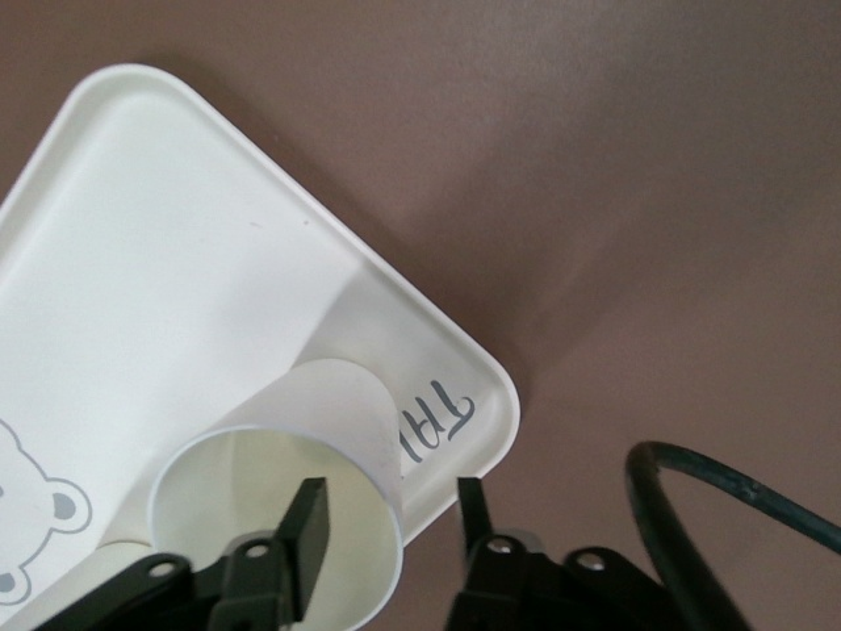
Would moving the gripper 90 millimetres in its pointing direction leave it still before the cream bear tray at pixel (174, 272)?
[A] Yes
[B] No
B
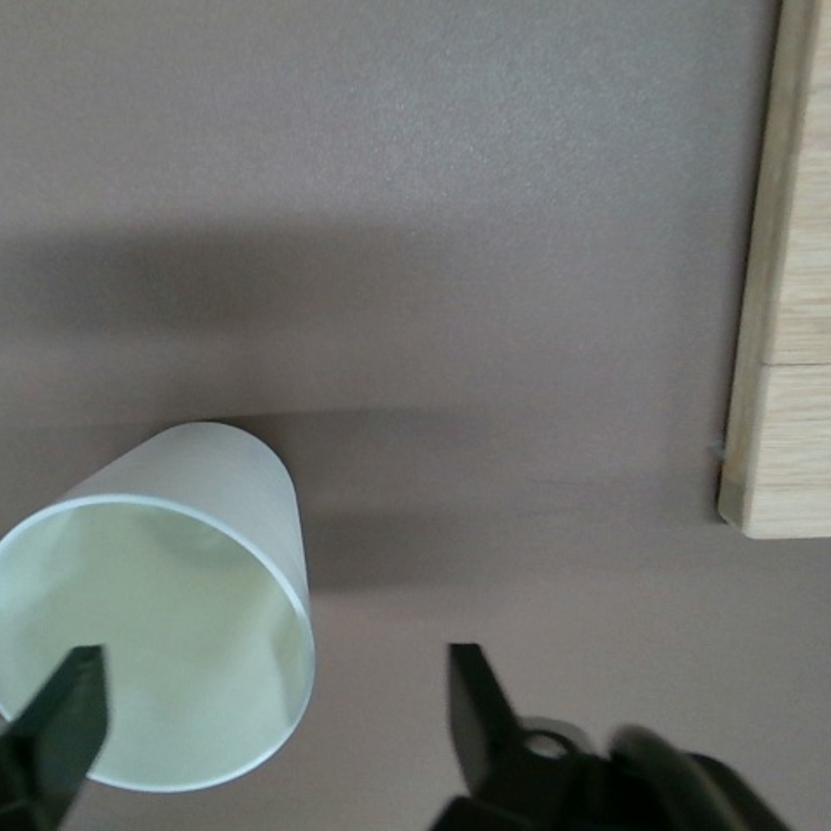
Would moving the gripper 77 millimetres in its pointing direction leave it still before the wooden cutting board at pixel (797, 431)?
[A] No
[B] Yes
A
